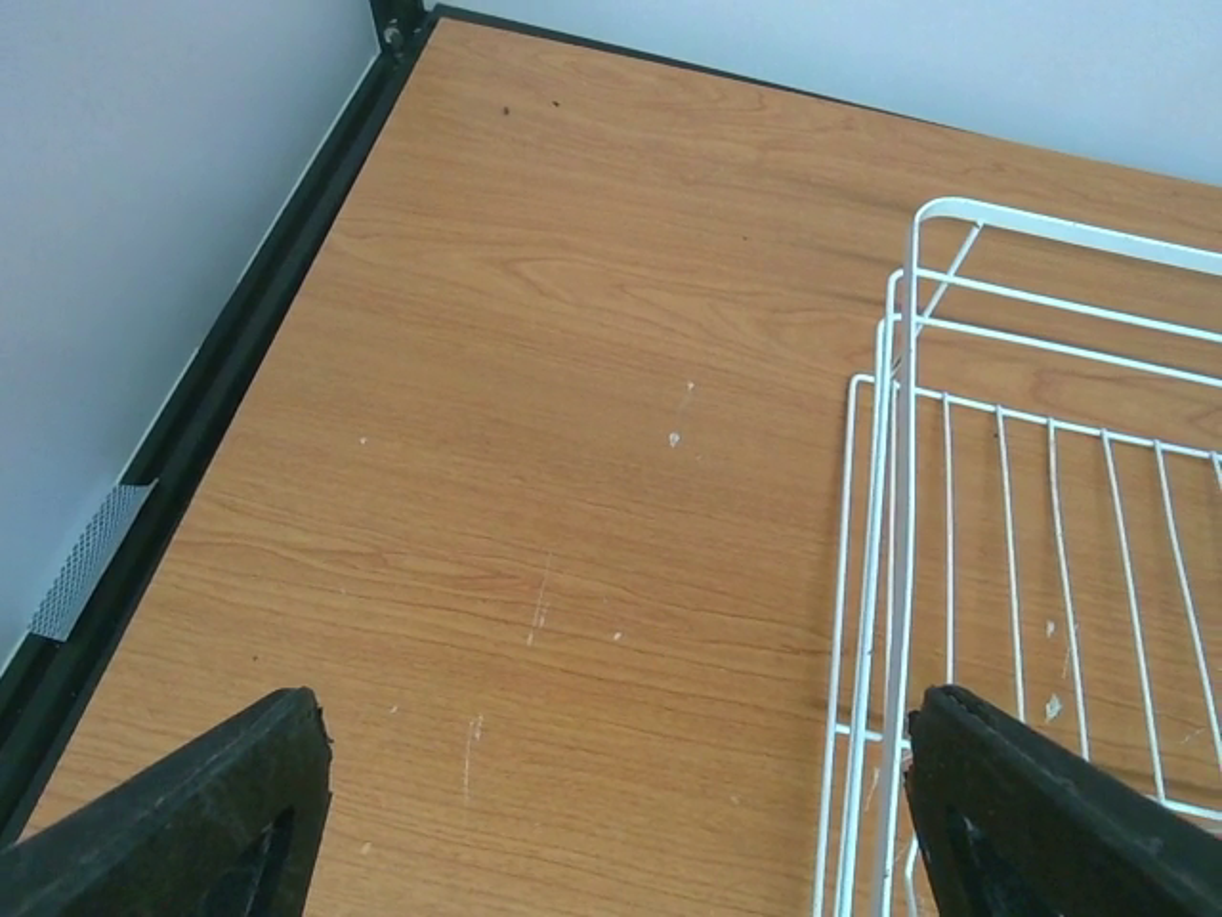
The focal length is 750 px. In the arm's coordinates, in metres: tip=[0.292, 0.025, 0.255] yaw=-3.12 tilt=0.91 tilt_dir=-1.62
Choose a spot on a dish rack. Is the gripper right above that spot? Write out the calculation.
Dish rack: at (1110, 673)
Where the gripper would land: (560, 810)
Gap right in the image ≈ 0.263 m
Gap up in the image ≈ 0.060 m
Image right, in the arm's axes = (cos(yaw), sin(yaw)) = (cos(-3.12), sin(-3.12)) = (-1.000, -0.022)
Image up, in the arm's axes = (-sin(yaw), cos(yaw)) = (0.022, -1.000)
Move = gap right × image right + gap up × image up = 0.263 × (-1.000, -0.022) + 0.060 × (0.022, -1.000) = (-0.262, -0.066) m
New position = tip + move = (0.292, 0.025) + (-0.262, -0.066) = (0.030, -0.041) m
Length of the move = √((-0.262)² + (-0.066)²) = 0.270 m
Lined up (within 0.02 m)? 0.270 ≥ 0.02, so no
